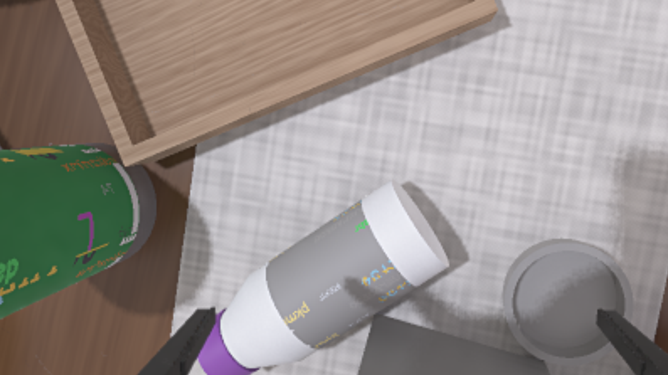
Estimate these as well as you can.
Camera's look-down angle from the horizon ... 77 degrees
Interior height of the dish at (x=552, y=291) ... 0.3 inches
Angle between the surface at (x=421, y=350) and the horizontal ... 90 degrees
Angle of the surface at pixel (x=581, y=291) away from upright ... 90 degrees
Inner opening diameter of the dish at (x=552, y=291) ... 1.9 inches
